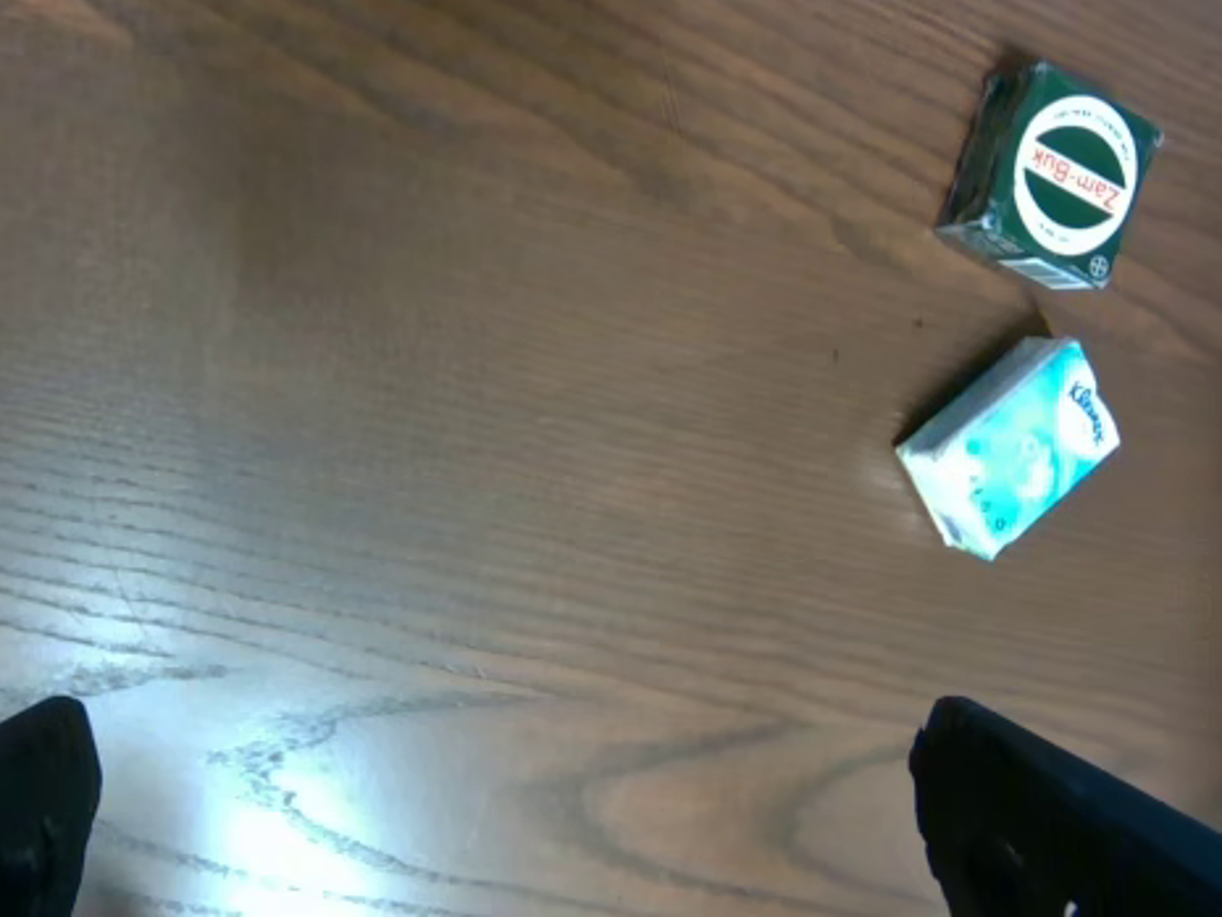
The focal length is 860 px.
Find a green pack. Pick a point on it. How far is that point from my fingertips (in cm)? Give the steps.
Where the fingertips would meet: at (488, 748), depth ≈ 9.5 cm
Green pack: at (1060, 151), depth ≈ 30.6 cm
Forward = object depth − fingertip depth = 30.6 − 9.5 = 21.1 cm
Right of the fingertips ≈ 20.5 cm
Down from the fingertips ≈ -14.1 cm
Distance = √(forward² + right² + down²) = √(21.1² + 20.5² + (-14.1)²) = 32.6 cm
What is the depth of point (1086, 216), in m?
0.313
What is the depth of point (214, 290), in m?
0.260
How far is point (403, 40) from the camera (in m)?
0.265
